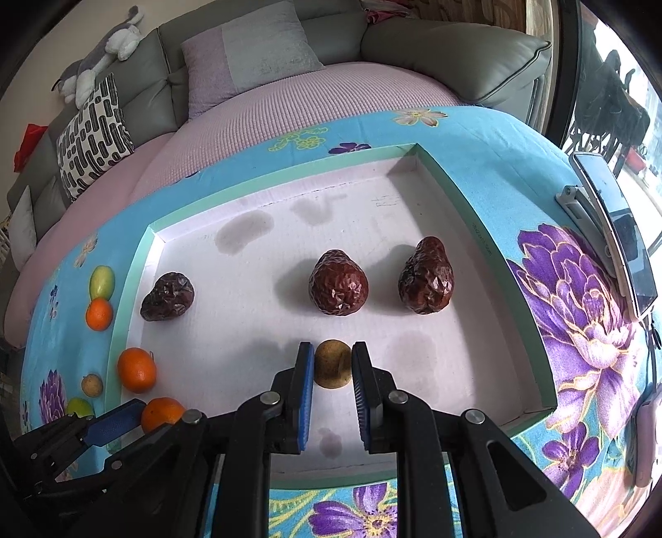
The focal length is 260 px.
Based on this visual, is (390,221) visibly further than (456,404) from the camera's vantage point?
Yes

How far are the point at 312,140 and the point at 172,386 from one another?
0.304m

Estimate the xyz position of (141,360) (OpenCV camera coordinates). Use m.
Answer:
(-0.138, 0.055, 0.142)

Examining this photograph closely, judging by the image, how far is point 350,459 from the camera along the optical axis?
0.113 metres

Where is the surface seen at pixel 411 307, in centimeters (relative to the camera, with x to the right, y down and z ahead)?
(4.4, 1.2, 13.3)

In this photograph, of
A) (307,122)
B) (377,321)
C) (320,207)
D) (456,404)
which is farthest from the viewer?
(307,122)

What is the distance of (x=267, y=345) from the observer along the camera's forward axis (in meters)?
0.156

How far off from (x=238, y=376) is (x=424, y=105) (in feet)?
1.534

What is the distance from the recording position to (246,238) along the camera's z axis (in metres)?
0.211

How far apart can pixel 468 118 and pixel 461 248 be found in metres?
0.257

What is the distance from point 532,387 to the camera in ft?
0.324

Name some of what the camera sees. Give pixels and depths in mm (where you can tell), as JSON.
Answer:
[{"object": "tray floor", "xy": [455, 352], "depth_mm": 130}, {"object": "stand", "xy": [587, 219]}, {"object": "blue flowered cloth", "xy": [579, 290]}, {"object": "dark date", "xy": [168, 296], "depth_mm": 160}, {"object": "small brown longan", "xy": [332, 364], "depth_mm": 124}]

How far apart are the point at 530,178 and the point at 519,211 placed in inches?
2.68

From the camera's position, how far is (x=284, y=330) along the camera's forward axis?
0.160m

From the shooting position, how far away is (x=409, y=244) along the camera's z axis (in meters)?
0.174

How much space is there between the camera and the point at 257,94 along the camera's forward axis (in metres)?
0.464

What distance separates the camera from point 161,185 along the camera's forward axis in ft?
1.177

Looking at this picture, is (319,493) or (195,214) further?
(195,214)
